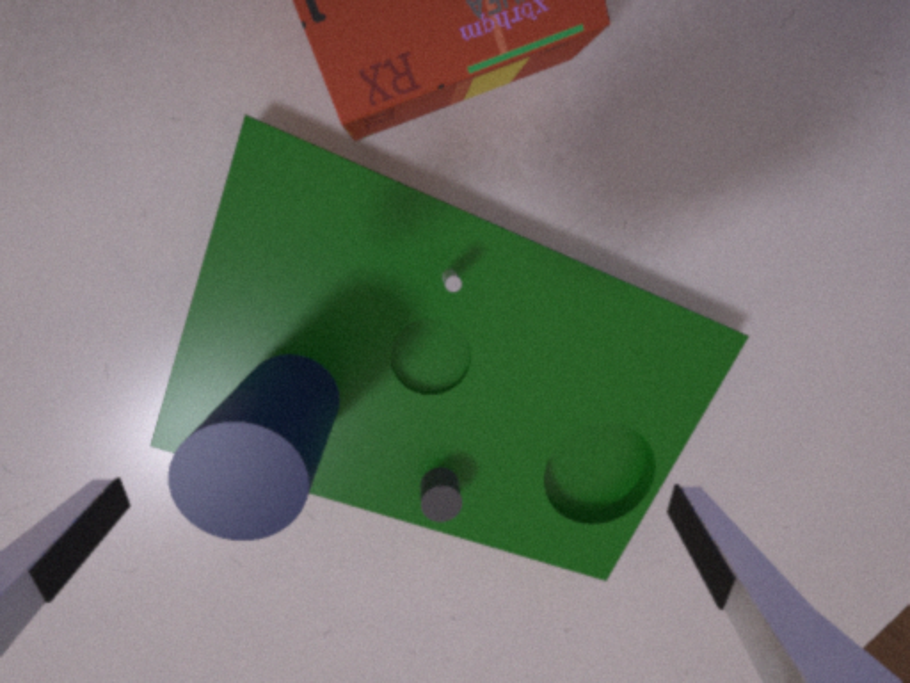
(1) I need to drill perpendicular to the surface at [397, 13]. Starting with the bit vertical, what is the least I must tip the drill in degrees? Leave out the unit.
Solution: 0
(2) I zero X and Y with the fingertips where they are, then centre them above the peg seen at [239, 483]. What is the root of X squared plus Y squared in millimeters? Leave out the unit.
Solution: 50
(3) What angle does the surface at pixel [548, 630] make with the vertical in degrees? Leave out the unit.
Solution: 90
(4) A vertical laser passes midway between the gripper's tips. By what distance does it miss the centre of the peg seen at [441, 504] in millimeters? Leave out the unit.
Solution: 63
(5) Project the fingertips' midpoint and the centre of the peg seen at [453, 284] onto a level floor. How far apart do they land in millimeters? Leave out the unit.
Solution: 35
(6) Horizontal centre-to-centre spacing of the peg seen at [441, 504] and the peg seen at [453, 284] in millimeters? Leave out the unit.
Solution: 92
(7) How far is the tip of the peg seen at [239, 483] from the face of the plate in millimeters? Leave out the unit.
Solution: 61
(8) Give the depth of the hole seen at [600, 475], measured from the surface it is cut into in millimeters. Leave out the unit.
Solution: 10
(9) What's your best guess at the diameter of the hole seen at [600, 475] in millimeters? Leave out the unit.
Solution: 52
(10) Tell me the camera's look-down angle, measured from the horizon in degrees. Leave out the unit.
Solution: 73
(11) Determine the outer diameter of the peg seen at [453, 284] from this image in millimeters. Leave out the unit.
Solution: 6
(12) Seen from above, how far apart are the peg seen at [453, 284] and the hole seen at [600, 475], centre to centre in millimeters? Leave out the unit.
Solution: 114
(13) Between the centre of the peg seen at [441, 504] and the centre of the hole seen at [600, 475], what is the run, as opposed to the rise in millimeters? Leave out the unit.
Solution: 73
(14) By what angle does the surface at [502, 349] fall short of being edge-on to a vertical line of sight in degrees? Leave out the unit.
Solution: 90
